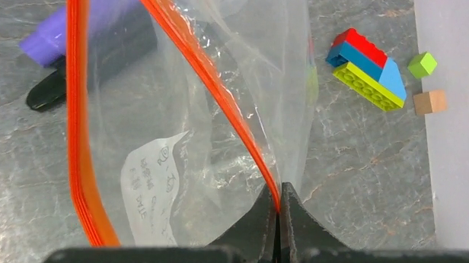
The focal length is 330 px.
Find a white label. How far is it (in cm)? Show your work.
Pixel: (150, 176)
Edge pixels: (120, 184), (178, 190)
Apparent size = sqrt((178 - 120)**2 + (190 - 184)**2) = 58 px
True size ~ 5.6 cm
Distance from the camera = focal length * true size / apparent size = 330 * 5.6 / 58 = 31.9 cm
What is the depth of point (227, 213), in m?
0.34
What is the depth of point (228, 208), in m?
0.34
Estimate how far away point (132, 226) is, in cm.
32.5
